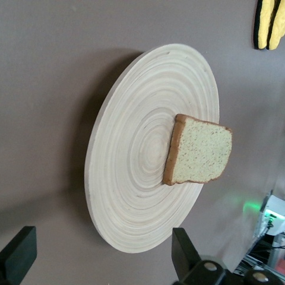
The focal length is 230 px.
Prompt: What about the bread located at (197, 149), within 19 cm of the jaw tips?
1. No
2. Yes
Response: 1

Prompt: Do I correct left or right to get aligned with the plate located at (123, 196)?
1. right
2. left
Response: 1

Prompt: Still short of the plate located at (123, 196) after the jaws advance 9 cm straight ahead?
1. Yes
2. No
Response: 1

